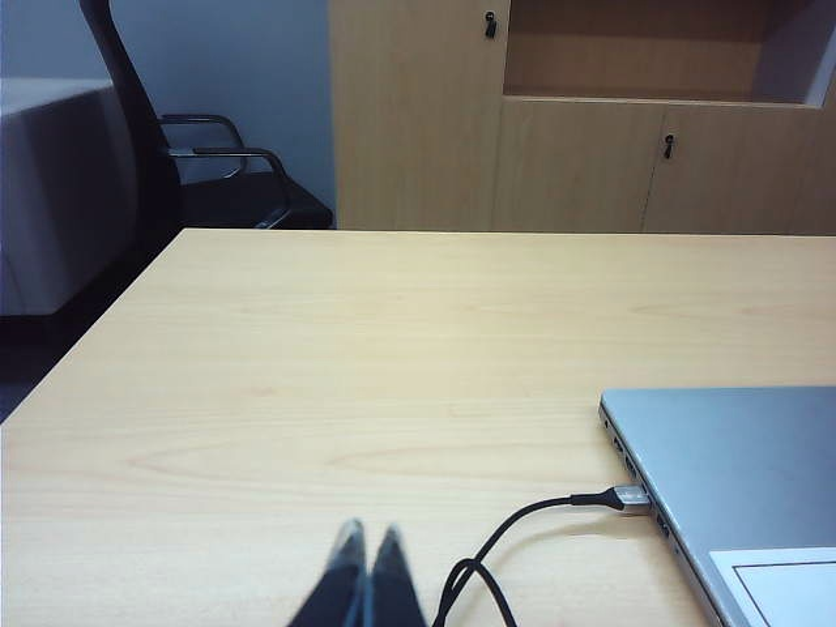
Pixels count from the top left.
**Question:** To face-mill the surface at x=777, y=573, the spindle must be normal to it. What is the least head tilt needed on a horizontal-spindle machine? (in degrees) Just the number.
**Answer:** 89

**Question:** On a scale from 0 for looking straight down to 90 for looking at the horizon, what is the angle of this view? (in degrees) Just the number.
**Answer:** 64

